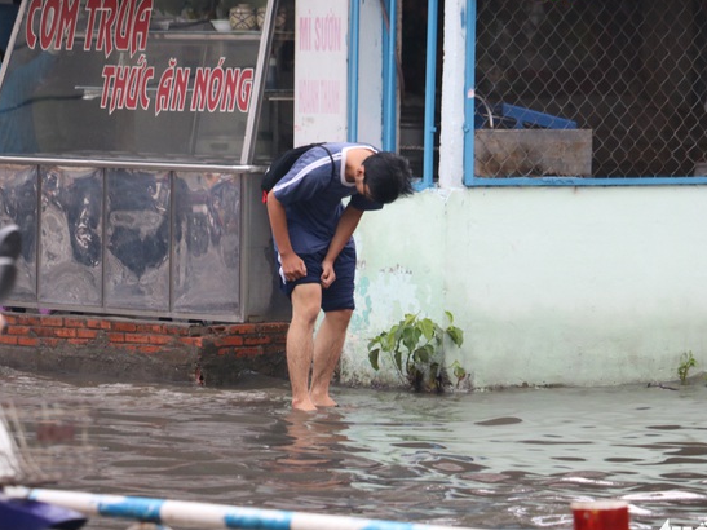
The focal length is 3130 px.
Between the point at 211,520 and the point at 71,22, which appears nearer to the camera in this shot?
the point at 211,520

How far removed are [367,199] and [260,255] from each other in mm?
2988

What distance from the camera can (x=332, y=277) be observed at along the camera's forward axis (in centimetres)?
1709

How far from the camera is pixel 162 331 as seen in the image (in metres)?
19.4

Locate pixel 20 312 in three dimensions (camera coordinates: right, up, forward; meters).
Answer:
(-2.22, -0.31, 20.76)

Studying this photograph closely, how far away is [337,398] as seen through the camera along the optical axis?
18.3 meters

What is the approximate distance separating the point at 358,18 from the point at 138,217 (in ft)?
6.46

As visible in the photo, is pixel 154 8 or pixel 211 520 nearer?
pixel 211 520

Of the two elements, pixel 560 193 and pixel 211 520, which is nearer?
pixel 211 520

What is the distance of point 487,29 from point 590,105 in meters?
0.91

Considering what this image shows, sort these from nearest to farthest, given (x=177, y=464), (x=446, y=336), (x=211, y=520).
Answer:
(x=211, y=520), (x=177, y=464), (x=446, y=336)

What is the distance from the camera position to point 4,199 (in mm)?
20587

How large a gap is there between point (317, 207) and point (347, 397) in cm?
173

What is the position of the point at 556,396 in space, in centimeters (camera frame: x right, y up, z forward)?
(119, -77, 1842)

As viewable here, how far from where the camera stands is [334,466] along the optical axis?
1426 cm

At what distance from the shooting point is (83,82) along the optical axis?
20.6 meters

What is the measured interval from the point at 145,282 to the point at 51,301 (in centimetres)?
84

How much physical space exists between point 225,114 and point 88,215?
1.15 m

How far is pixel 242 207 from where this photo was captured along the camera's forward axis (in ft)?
62.9

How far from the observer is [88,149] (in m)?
20.5

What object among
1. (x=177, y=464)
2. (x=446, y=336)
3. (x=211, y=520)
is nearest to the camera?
(x=211, y=520)

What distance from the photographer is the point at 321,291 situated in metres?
17.2

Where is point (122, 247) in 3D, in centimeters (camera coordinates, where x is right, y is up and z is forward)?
(-147, 11, 1991)
